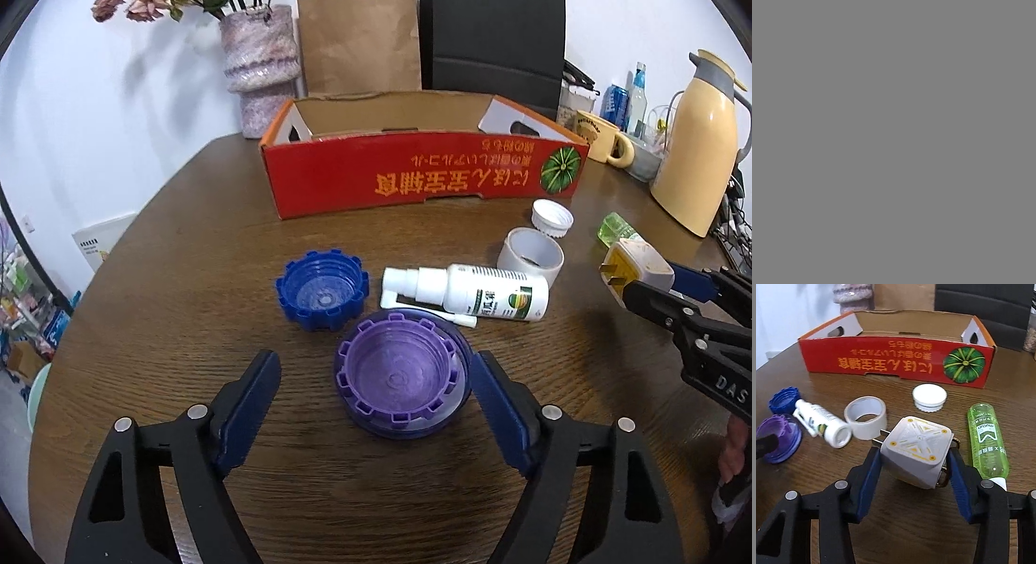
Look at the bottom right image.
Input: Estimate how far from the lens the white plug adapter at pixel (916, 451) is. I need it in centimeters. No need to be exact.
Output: 11 cm
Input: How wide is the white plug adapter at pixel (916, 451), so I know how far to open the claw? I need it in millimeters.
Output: 42 mm
